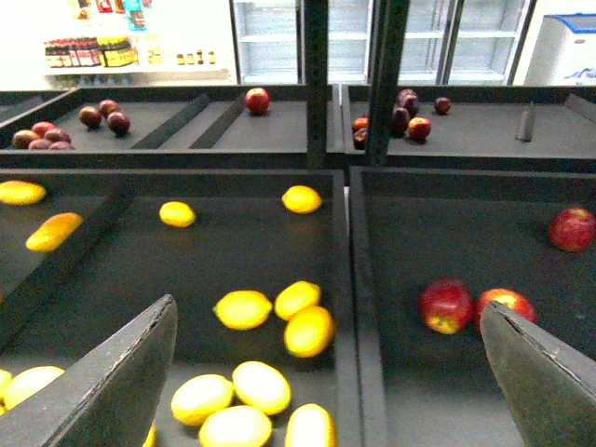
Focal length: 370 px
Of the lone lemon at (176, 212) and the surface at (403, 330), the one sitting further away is the lone lemon at (176, 212).
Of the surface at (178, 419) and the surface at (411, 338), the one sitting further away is the surface at (411, 338).
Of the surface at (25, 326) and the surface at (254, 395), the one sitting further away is the surface at (25, 326).
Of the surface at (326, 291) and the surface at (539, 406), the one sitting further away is the surface at (326, 291).
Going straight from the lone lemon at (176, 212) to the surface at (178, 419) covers 489 mm.
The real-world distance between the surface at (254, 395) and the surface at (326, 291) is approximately 251 mm.
